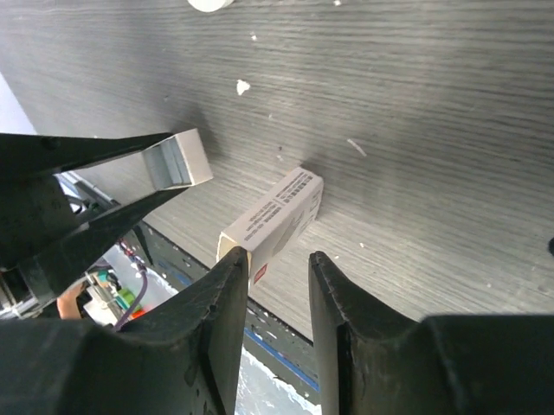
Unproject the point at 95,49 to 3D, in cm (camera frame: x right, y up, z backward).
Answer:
(-13.2, 11.5, -27.5)

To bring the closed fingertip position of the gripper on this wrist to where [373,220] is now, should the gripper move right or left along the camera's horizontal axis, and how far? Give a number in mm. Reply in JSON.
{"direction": "right", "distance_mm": 41}

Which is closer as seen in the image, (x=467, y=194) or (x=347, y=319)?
(x=347, y=319)

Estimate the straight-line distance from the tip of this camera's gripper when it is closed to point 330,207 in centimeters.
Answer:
4.2

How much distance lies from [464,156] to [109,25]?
228 millimetres

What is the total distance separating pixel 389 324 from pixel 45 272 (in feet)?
0.539

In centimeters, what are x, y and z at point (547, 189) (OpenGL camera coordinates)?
(7.6, 0.5, -10.2)

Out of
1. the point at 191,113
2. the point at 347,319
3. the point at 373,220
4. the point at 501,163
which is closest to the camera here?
the point at 347,319

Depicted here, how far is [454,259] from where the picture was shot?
0.139m

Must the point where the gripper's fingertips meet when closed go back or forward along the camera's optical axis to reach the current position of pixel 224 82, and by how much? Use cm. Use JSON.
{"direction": "forward", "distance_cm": 3.4}

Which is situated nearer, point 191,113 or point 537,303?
point 537,303

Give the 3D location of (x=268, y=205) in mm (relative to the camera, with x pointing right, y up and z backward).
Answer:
(-3, 1, -157)

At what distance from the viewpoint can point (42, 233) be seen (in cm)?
19.7

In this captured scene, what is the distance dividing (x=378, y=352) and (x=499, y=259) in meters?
0.103

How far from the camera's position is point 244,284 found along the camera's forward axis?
0.437ft

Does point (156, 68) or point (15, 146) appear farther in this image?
point (156, 68)

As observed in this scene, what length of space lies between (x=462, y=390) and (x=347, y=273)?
16.9 centimetres

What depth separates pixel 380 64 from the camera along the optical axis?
119mm

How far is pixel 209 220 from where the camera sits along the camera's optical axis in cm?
29.6

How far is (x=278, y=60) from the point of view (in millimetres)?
150

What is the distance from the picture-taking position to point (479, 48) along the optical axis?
0.096m

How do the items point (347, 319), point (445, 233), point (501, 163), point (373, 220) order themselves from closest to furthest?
point (347, 319)
point (501, 163)
point (445, 233)
point (373, 220)

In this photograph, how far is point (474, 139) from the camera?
110mm

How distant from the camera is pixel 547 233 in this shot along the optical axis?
108 millimetres

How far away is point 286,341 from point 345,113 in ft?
0.762

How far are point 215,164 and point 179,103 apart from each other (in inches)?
1.66

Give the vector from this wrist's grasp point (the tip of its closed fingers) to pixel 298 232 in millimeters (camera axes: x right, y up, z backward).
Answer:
(10, 8, -24)
